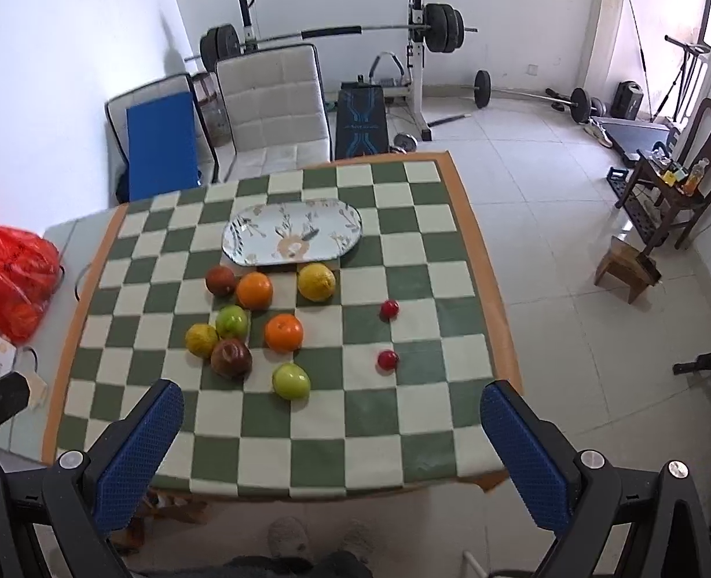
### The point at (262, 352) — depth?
575 millimetres

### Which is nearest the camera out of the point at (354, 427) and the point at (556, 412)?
The point at (354, 427)

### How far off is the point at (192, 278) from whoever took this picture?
666 millimetres

